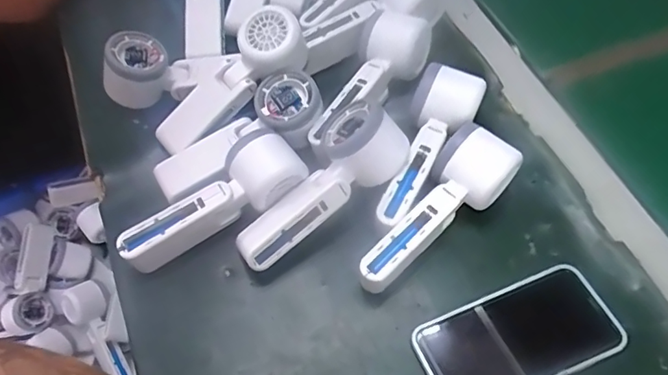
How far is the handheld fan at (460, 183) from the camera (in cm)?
41.3
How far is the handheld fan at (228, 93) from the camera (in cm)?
47.4
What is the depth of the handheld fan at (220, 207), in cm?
43.4
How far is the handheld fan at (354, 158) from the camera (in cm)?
42.0
